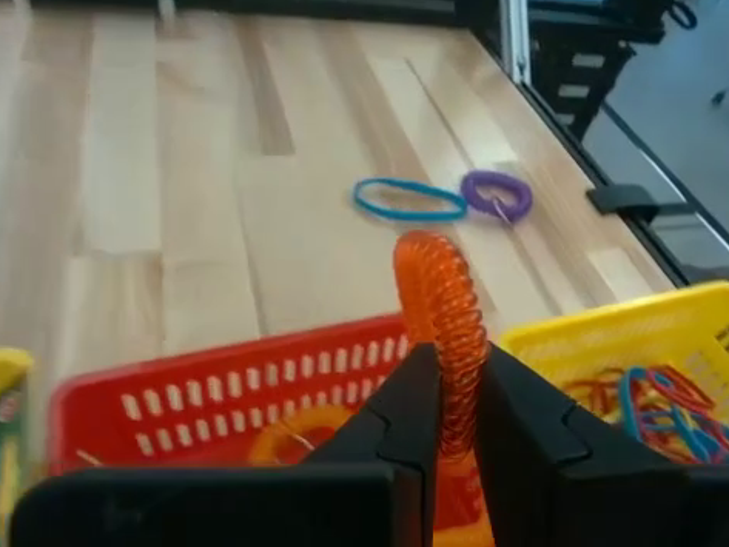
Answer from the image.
The difference in camera distance, pixel (486,124) minus pixel (483,484), is 13 in.
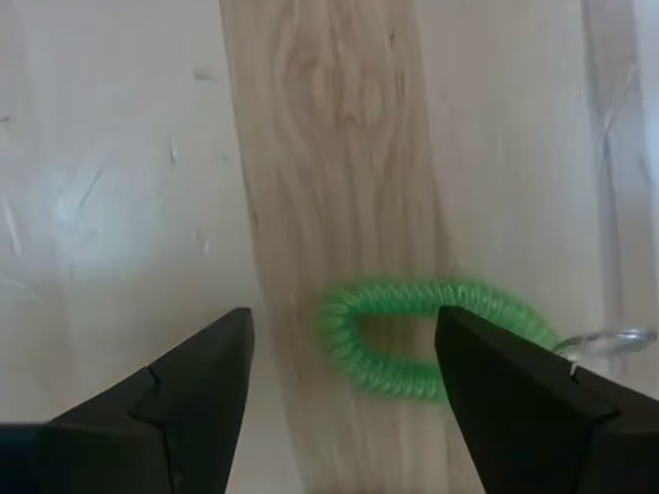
The difference in camera distance, pixel (586,66) minus pixel (6,110), is 1 in.
